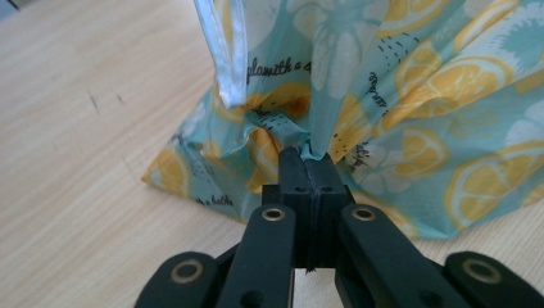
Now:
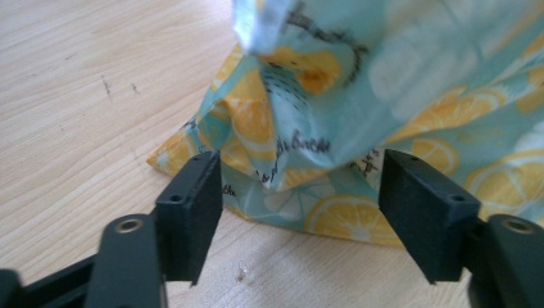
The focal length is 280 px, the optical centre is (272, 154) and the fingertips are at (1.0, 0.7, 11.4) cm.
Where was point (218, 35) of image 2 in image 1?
[195, 37]
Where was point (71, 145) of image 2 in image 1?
[65, 161]
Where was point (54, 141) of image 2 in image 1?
[49, 159]
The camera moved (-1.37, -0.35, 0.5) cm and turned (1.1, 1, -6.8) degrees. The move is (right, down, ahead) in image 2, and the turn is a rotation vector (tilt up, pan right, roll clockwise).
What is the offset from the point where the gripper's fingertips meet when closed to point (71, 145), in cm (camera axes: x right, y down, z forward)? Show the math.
Match in image 1: (65, 161)
Lens distortion: small
With the camera's turn undone = (65, 161) rotated by (-1.1, -1, 6.8) degrees = (58, 141)
Disparity in x = 58 - 71 = -13 px
Pixels from centre = 58 - 272 = -214 px
Depth = (focal length · move right - pixels from centre · move ahead) / disparity = (280 · (-1.37) - (-214) · 0.5) / (-13) = (-383.6 - (-107)) / (-13) = -276.6 / (-13) = 21.3 cm
Right of the camera ≈ -15.5 cm
Down from the camera ≈ -0.7 cm
From the fingertips = (right, down, depth) - fingertips = (-15.5, -0.7, 21.3) - (1.0, 0.7, 11.4) = (-16.5, -1.4, 9.9) cm
Is that point where the fingertips would close? no
